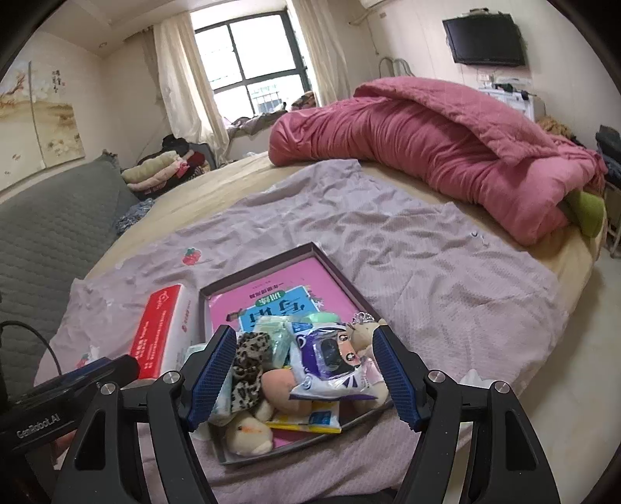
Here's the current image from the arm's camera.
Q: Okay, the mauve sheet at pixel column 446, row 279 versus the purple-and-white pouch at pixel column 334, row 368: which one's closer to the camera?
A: The purple-and-white pouch
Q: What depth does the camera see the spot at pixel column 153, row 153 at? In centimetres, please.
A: 211.0cm
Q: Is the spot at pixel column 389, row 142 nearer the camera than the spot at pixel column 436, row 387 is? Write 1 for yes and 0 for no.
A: 0
